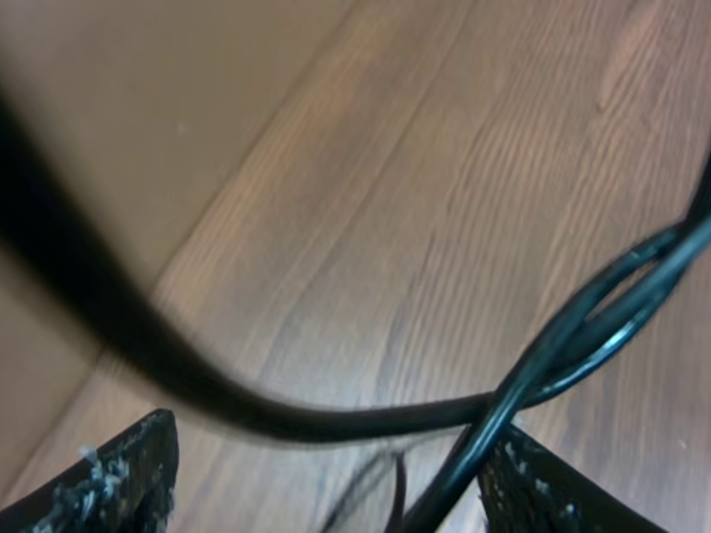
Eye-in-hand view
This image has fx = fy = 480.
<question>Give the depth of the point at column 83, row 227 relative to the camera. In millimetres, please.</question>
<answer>Around 418 millimeters</answer>
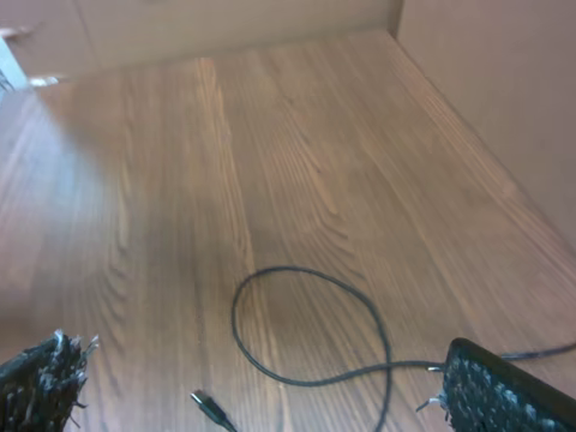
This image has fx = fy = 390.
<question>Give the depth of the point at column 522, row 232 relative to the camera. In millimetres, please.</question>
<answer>Around 508 millimeters</answer>
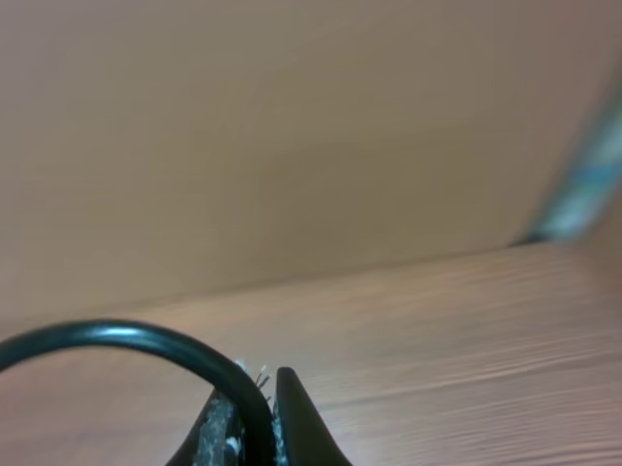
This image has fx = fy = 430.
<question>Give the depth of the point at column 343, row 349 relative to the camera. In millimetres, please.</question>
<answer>Around 537 millimeters</answer>
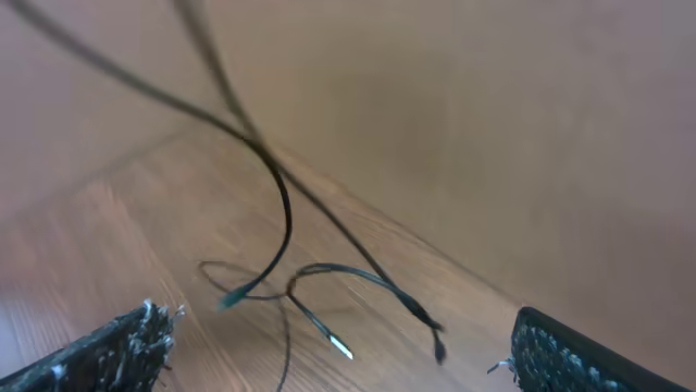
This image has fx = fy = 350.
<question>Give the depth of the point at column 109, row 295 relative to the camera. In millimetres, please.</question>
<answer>Around 644 millimeters</answer>
